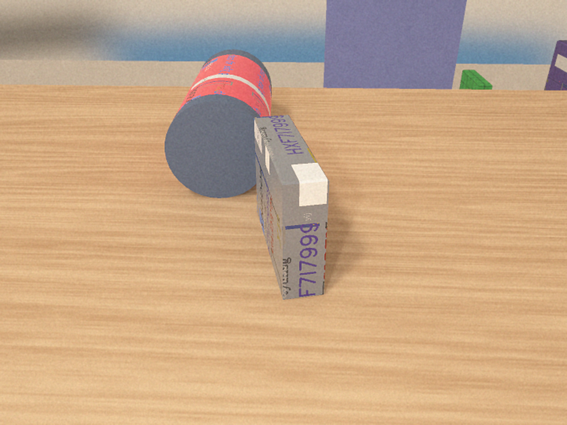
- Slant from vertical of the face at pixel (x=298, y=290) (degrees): 0 deg
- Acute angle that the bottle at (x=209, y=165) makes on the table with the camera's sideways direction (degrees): 89 deg
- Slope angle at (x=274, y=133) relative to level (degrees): 0 deg
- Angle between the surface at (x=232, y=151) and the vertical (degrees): 0 deg
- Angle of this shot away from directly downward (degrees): 60 deg
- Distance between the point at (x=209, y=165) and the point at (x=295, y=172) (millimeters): 114 millimeters
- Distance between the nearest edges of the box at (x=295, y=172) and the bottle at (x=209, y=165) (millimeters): 18 millimeters
